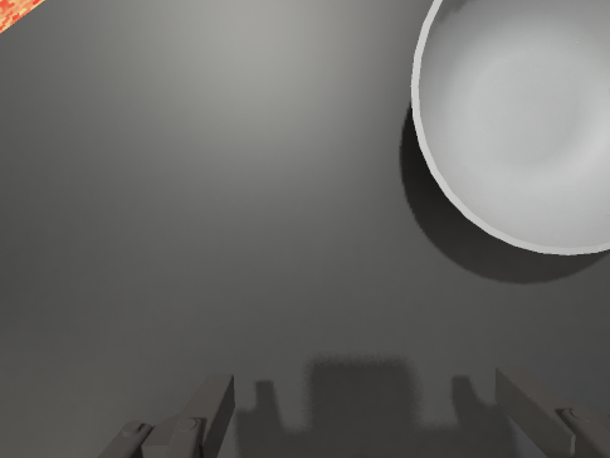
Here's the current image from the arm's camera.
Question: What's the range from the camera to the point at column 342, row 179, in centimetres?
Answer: approx. 17.3 cm

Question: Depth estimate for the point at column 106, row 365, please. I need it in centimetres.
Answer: approx. 18.2 cm

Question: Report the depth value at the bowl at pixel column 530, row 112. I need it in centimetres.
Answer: approx. 16.7 cm

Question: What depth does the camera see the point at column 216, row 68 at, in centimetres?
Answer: approx. 16.8 cm

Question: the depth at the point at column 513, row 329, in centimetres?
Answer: approx. 18.1 cm

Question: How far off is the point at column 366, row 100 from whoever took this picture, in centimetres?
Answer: approx. 16.9 cm

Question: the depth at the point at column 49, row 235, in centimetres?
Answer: approx. 17.5 cm

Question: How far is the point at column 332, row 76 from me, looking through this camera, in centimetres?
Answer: approx. 16.8 cm

